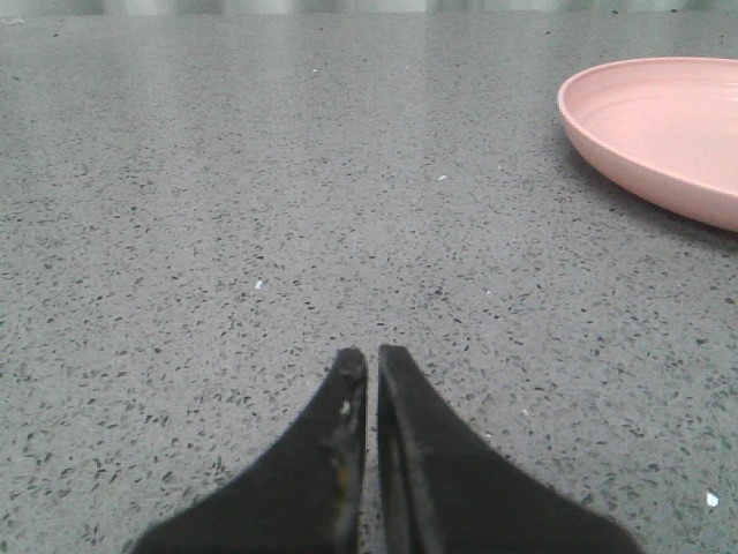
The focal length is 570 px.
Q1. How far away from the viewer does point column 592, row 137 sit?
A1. Point column 592, row 137 is at a depth of 10.1 inches.

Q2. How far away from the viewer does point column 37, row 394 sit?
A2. Point column 37, row 394 is at a depth of 7.0 inches.

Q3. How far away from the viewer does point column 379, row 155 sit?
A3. Point column 379, row 155 is at a depth of 12.5 inches.

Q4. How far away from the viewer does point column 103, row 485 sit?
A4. Point column 103, row 485 is at a depth of 5.9 inches.

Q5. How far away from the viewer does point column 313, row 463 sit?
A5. Point column 313, row 463 is at a depth of 2.8 inches.

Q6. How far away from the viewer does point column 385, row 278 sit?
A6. Point column 385, row 278 is at a depth of 8.8 inches.

